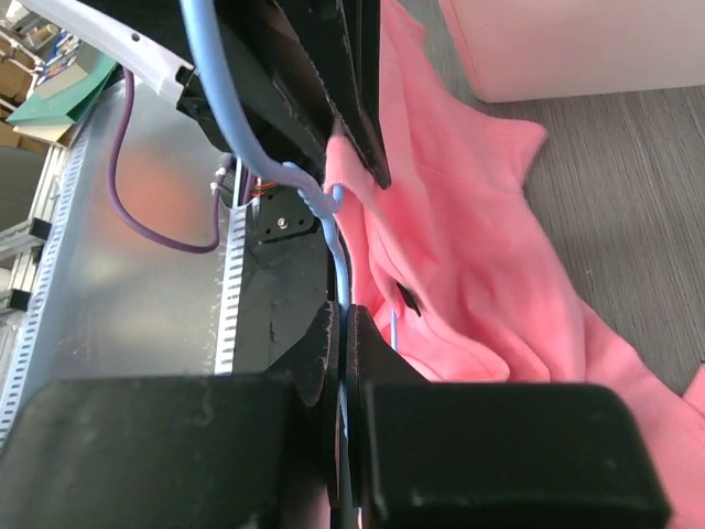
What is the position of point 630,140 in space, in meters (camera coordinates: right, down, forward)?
(0.202, -0.090, 0.312)

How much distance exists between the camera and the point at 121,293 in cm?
53.4

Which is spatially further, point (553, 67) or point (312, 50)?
point (553, 67)

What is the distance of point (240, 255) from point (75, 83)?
1.898 feet

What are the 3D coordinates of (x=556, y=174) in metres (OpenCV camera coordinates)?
(0.156, -0.069, 0.329)

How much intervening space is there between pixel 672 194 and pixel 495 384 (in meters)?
0.33

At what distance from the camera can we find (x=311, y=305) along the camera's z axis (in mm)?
394

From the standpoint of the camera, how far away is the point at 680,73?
0.983 feet

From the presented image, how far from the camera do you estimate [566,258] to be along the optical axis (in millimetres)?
306

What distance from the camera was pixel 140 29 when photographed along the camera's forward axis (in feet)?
0.37

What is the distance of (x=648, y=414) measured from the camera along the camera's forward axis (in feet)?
0.78

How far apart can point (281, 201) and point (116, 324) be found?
26.4 centimetres

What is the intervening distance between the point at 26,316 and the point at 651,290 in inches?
29.71

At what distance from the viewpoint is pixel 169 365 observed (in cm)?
45.2

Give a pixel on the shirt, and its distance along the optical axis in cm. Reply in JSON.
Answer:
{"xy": [485, 244], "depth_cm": 30.2}

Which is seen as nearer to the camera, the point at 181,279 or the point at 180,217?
the point at 181,279

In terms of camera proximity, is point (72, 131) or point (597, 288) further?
point (72, 131)

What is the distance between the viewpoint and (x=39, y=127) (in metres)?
0.76
